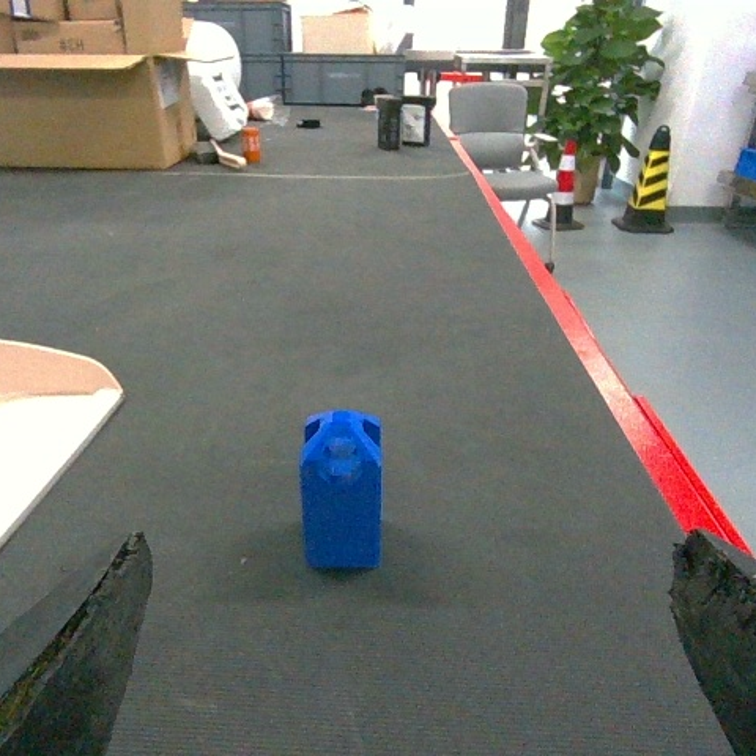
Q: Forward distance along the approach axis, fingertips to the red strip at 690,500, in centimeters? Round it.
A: 26 cm
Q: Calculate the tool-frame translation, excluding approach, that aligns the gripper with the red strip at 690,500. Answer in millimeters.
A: right: 225 mm / down: 211 mm
